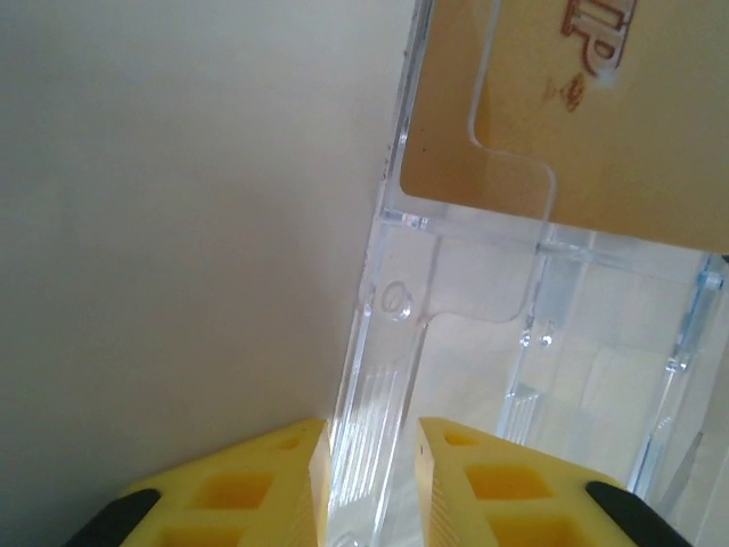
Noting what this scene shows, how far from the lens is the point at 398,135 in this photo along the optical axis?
8.7cm

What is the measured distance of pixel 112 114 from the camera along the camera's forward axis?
0.054 meters

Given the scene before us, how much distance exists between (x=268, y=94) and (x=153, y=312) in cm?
3.7

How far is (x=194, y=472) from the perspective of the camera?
2.70 inches

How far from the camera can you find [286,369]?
0.084 meters

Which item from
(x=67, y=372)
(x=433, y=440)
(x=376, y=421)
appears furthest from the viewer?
(x=376, y=421)

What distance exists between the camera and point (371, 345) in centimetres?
9.2

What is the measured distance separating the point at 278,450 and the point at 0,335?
0.043 m

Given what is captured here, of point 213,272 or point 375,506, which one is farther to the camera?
point 375,506

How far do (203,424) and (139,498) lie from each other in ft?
0.050

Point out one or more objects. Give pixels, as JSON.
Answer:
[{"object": "tan card", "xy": [592, 115]}]

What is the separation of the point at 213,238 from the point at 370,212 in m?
0.031

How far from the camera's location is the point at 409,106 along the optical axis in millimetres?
86

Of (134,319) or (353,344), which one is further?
(353,344)

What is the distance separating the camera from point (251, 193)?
2.75 inches

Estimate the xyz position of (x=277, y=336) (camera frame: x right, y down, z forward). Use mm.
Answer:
(-16, 12, 81)

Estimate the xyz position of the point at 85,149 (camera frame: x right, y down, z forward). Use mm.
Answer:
(-34, -15, 53)

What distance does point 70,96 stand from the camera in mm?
51
